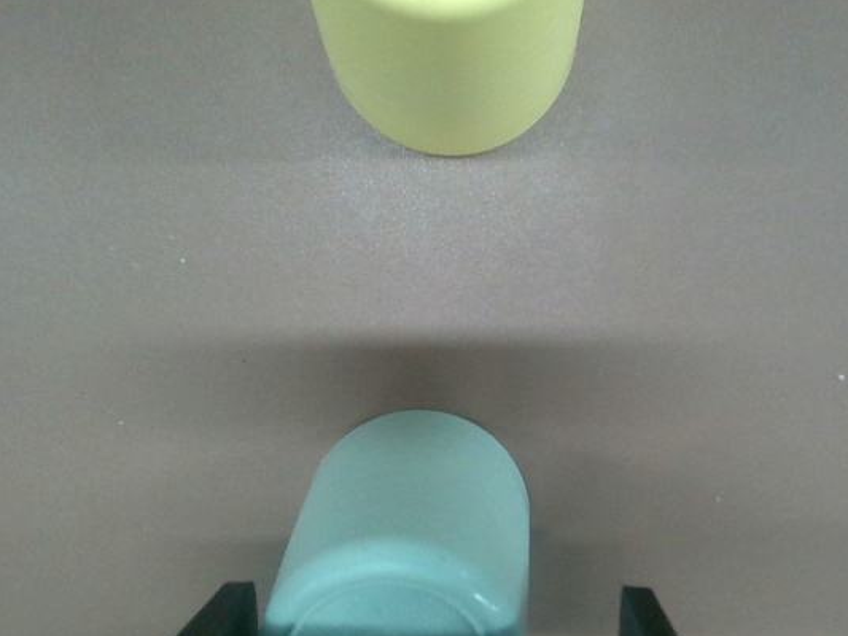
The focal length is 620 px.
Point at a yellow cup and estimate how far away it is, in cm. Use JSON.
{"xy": [452, 73], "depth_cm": 12.9}
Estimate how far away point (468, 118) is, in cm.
15.5
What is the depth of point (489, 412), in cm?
19.9
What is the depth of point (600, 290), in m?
0.193
